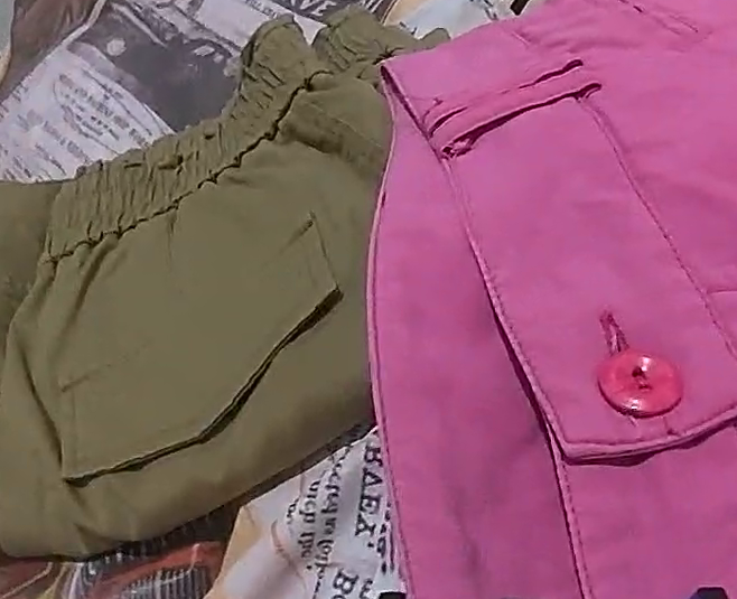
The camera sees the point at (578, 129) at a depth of 17.1 cm.
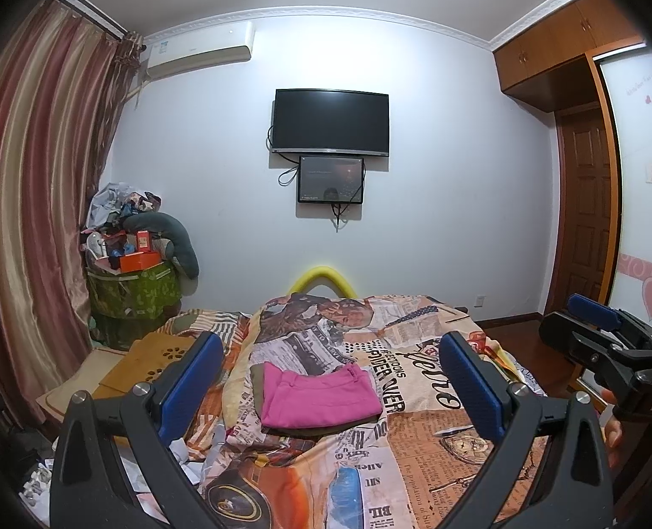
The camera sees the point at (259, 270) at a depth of 168.6 cm.
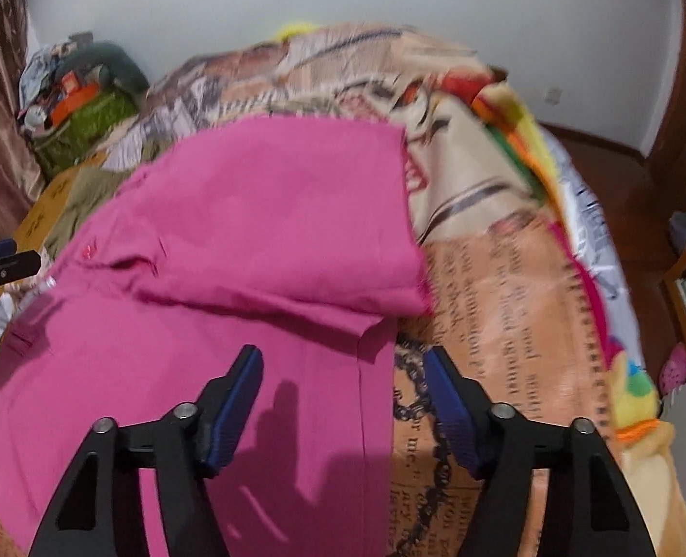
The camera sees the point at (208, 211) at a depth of 20.5 cm.
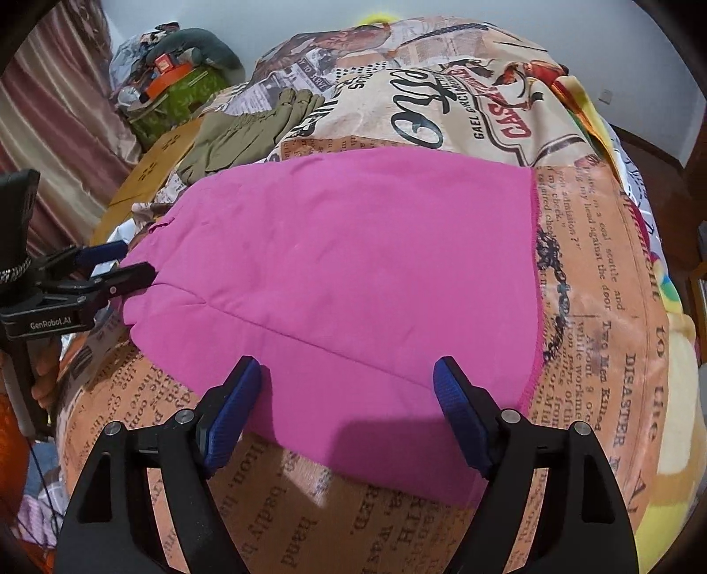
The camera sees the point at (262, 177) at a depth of 20.5 cm.
